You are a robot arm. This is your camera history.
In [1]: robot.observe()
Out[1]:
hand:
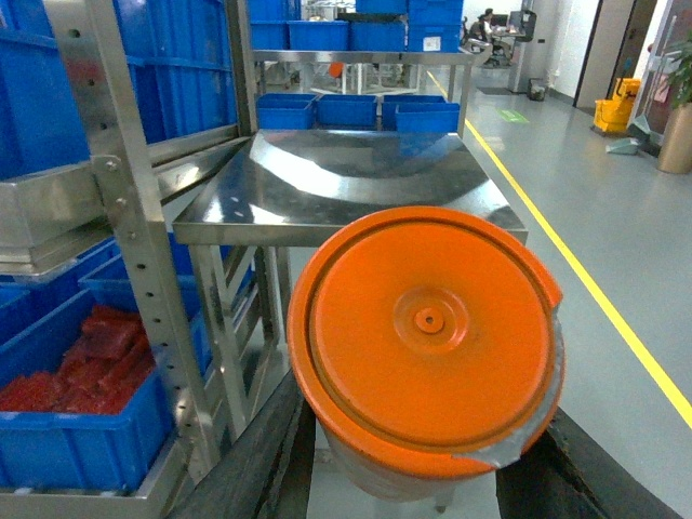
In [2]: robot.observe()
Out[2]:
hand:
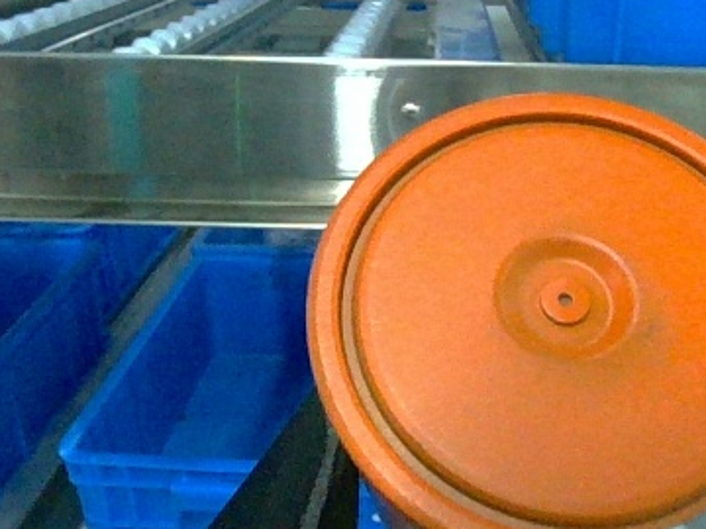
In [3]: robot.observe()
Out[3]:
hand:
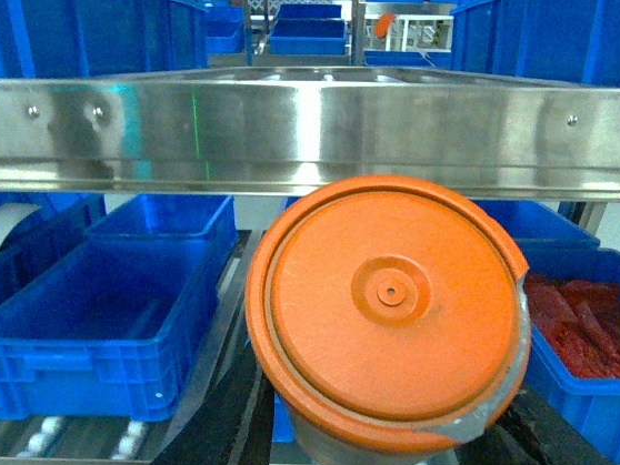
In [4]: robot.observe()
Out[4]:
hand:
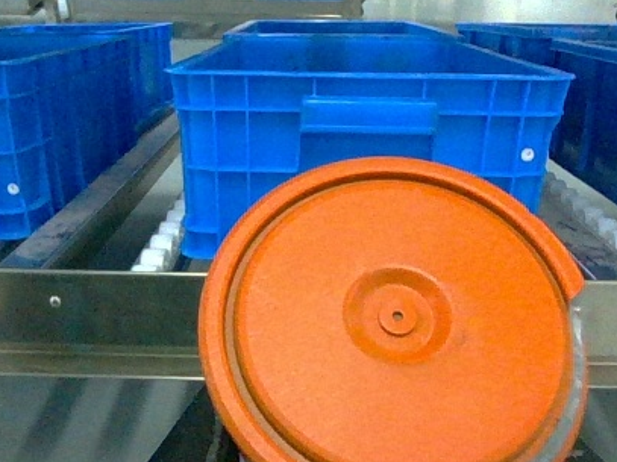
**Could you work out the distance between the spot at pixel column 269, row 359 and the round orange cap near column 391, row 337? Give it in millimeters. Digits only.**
13

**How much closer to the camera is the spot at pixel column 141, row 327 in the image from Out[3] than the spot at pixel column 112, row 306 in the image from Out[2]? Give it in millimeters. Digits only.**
209

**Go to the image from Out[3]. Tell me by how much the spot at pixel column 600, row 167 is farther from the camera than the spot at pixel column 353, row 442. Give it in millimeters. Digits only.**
334

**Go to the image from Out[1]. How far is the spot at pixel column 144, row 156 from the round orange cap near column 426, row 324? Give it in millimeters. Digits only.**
588

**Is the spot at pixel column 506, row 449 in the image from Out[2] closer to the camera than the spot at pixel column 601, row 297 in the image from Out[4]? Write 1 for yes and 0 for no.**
1

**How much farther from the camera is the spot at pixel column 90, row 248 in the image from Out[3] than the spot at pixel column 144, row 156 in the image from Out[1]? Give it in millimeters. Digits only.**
500

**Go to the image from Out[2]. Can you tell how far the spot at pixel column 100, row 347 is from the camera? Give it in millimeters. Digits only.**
1138

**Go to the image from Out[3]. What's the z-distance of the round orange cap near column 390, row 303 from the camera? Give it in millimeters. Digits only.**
67

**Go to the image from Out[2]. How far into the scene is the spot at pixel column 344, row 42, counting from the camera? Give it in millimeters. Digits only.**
584

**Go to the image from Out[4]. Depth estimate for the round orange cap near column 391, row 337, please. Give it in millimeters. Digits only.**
66

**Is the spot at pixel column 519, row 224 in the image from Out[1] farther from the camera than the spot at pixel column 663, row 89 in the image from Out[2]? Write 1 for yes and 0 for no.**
1

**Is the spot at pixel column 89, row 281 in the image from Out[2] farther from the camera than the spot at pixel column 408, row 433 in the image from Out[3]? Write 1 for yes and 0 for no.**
1

